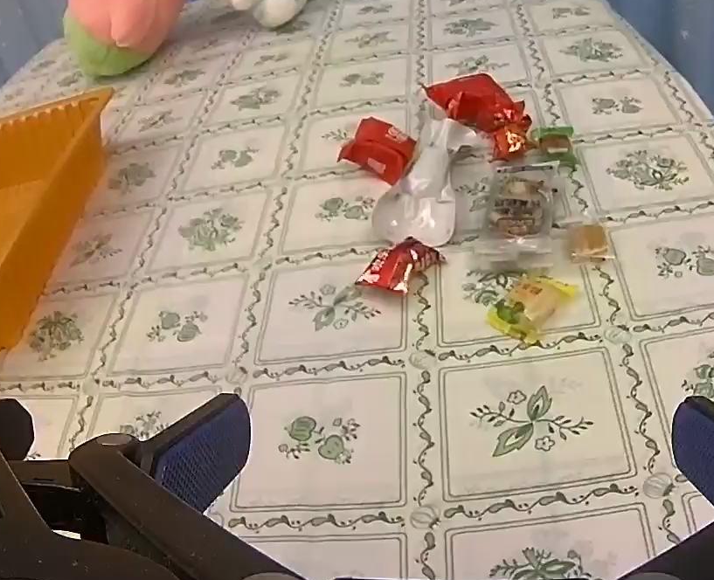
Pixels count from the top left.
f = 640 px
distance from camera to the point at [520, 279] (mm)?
357 mm
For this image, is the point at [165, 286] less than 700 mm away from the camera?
yes
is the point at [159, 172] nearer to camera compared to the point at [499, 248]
no
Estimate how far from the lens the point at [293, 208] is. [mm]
452 mm
